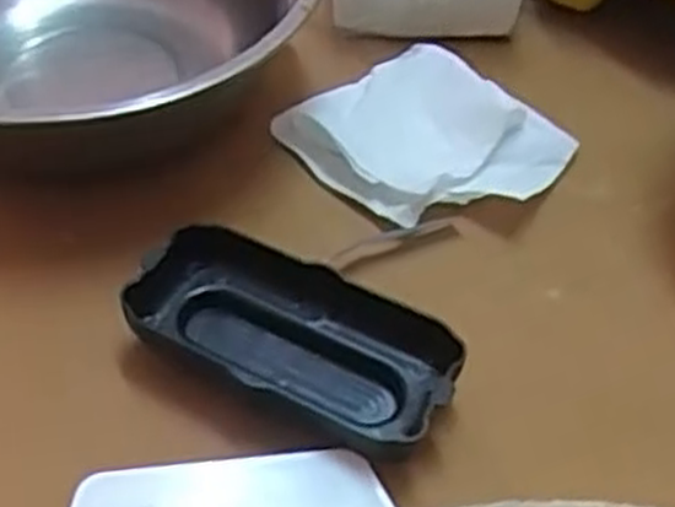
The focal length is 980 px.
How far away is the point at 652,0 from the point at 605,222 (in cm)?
14.6

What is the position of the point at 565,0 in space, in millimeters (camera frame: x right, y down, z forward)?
(112, -125, 491)

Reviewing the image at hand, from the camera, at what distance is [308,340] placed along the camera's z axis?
1.149 ft

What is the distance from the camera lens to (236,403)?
323mm

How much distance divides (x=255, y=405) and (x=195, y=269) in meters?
0.061

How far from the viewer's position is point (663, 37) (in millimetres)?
479

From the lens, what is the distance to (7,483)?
1.038 ft

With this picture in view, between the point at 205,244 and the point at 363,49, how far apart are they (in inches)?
6.67

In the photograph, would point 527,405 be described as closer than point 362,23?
Yes

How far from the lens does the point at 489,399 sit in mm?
346

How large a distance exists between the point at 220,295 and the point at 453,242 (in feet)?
0.317

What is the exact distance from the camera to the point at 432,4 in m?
0.464

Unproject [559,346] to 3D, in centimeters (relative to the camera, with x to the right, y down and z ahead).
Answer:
(7.9, 3.3, 36.2)

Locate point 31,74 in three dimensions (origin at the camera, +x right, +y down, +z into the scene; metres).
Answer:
(-0.151, -0.088, 0.470)

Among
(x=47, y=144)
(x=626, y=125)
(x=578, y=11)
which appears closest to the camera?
(x=47, y=144)

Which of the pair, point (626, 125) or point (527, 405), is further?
point (626, 125)

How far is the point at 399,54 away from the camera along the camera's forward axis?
455 millimetres

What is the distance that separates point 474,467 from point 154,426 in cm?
10.8

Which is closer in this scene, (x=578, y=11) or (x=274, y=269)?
(x=274, y=269)

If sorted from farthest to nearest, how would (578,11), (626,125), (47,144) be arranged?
(578,11) > (626,125) > (47,144)

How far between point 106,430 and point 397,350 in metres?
0.103

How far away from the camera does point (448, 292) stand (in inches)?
14.74

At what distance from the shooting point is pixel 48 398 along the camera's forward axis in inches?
13.07
